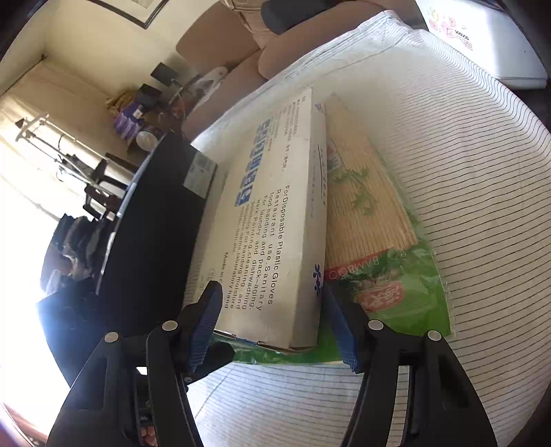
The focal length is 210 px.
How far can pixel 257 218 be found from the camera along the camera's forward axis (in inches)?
6.61

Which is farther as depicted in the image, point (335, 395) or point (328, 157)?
point (328, 157)

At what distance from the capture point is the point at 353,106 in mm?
201

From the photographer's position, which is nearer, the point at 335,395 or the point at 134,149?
the point at 335,395

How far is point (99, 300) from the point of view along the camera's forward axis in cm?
17.2

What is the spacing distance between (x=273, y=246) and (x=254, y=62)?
1.054 meters

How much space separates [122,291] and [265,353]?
186 millimetres

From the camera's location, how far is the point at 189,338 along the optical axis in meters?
0.069

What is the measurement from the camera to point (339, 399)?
97mm

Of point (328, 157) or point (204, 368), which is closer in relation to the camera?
point (204, 368)

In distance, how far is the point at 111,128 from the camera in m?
1.399

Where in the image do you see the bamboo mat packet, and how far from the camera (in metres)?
(375, 240), 0.125 metres

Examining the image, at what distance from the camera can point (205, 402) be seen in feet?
0.526

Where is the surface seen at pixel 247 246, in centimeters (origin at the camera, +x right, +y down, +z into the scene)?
(-1.8, 1.4, 16.2)

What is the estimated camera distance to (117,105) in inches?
51.81

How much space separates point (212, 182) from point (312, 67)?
28.5 cm

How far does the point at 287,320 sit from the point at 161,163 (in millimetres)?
288

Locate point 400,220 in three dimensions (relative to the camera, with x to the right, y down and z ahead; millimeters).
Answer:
(83, -5, 117)
